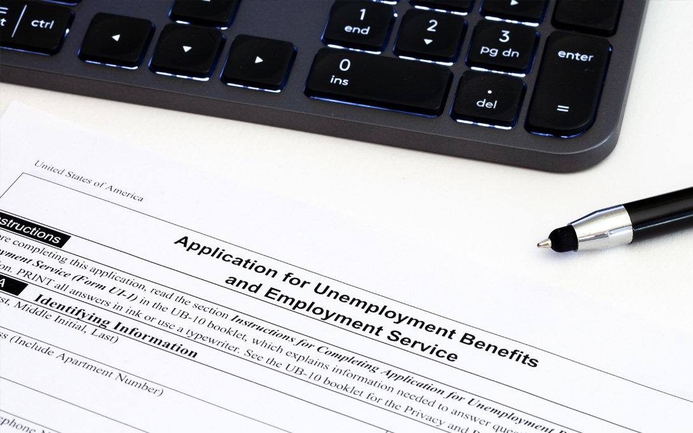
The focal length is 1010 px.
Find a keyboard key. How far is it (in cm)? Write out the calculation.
Position in the image: (378, 81)
Edge pixels: (310, 72), (447, 89)
Size in pixels = √((447 − 310)² + (89 − 72)²) = 138 px
Real size ≈ 3.5 cm
Depth = focal length × real size ÷ size in pixels = 1010 × 3.5 ÷ 138 = 25.6 cm
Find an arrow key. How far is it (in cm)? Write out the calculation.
Position in the image: (116, 40)
Edge pixels: (82, 45), (151, 35)
Size in pixels = √((151 − 82)² + (45 − 35)²) = 70 px
Real size ≈ 1.8 cm
Depth = focal length × real size ÷ size in pixels = 1010 × 1.8 ÷ 70 = 26.0 cm
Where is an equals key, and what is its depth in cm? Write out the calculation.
Position in the image: (568, 84)
Edge pixels: (550, 134), (586, 36)
Size in pixels = √((586 − 550)² + (134 − 36)²) = 104 px
Real size ≈ 2.6 cm
Depth = focal length × real size ÷ size in pixels = 1010 × 2.6 ÷ 104 = 25.2 cm
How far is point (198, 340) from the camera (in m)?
0.227
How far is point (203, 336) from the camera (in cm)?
22.8
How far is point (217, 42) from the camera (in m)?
0.262
